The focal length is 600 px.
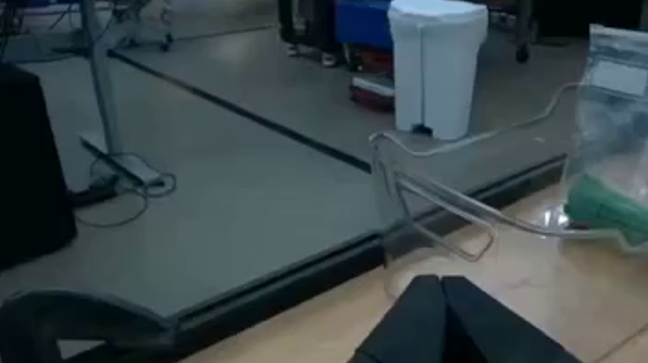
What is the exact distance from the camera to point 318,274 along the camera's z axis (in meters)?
0.411

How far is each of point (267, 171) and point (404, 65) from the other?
0.829 meters

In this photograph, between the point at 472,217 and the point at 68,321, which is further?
the point at 472,217

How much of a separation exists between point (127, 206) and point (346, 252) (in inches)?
78.89

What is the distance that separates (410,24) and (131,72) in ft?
6.932

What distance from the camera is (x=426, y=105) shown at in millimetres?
2796

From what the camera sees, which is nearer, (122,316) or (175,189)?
(122,316)

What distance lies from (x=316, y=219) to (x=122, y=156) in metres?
1.033

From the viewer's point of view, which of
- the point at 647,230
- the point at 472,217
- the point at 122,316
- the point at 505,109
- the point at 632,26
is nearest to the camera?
the point at 122,316

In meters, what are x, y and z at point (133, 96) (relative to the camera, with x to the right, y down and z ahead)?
(-1.081, -0.485, 3.547)

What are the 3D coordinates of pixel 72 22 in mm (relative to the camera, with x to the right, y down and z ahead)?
(-1018, -646, 2560)

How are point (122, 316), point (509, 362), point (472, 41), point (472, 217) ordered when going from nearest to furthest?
1. point (509, 362)
2. point (122, 316)
3. point (472, 217)
4. point (472, 41)

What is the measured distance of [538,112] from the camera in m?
3.081

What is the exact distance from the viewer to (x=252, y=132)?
297.4 cm

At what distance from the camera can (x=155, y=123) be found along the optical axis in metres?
3.119

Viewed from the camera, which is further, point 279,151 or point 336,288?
point 279,151

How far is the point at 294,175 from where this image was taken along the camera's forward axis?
2.498 m

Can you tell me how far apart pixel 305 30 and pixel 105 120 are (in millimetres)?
1882

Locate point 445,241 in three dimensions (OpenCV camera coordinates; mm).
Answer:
(95, 47, 456)

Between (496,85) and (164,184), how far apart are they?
208.3cm

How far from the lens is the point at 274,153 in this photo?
271.8cm

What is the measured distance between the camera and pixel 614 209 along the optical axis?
43.7 centimetres

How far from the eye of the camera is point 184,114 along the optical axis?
3.228 metres
